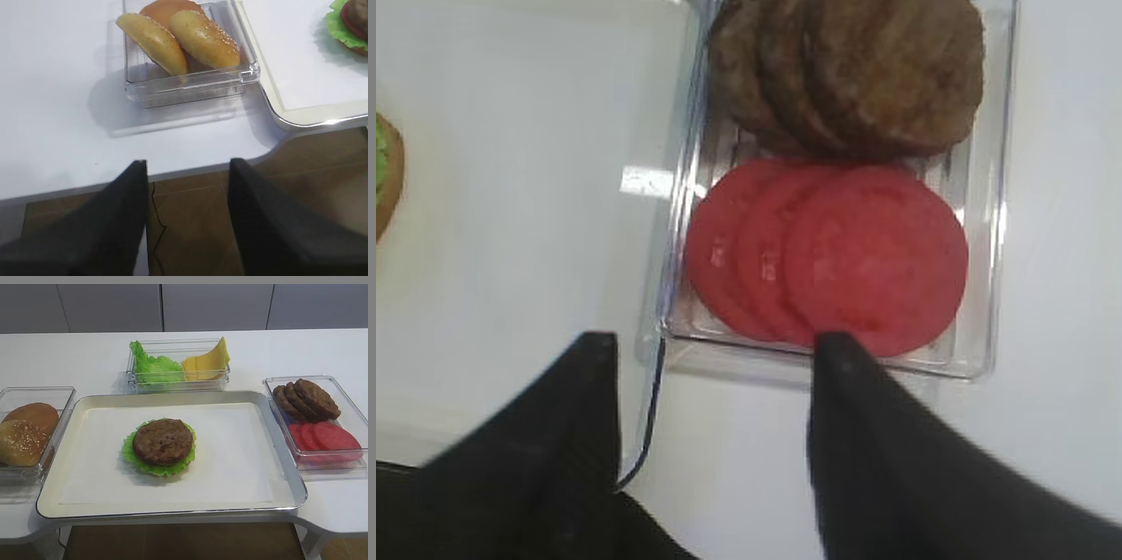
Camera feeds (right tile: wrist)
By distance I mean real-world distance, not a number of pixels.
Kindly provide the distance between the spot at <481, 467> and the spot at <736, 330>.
25.6 cm

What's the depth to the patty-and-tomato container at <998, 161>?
35.3 cm

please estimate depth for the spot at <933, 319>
33.3 cm

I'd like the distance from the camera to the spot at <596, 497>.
10.4 cm

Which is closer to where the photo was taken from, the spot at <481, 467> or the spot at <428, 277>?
the spot at <481, 467>

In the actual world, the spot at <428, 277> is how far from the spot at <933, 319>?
23.5 cm

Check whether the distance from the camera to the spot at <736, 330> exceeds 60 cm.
nope

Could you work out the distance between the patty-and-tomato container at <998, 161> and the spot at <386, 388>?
30.2 cm

